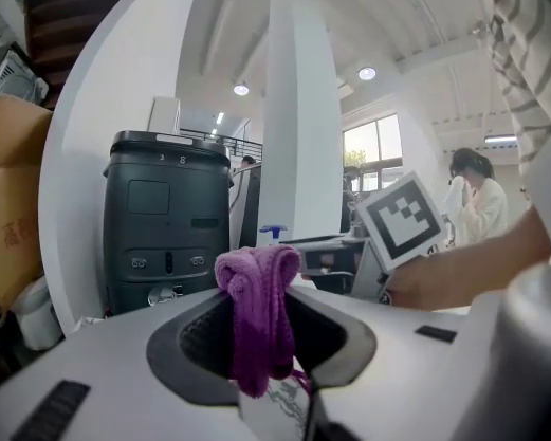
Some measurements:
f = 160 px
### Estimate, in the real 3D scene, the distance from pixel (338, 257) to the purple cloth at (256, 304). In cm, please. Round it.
10

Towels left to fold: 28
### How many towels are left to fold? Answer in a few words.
28 towels

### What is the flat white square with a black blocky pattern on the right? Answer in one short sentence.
It is a printed visual marker tag.

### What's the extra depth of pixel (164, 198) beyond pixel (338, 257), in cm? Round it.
34

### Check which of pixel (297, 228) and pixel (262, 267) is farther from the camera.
pixel (297, 228)

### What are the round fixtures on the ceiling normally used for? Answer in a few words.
Lighting the room

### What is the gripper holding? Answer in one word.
Cloth

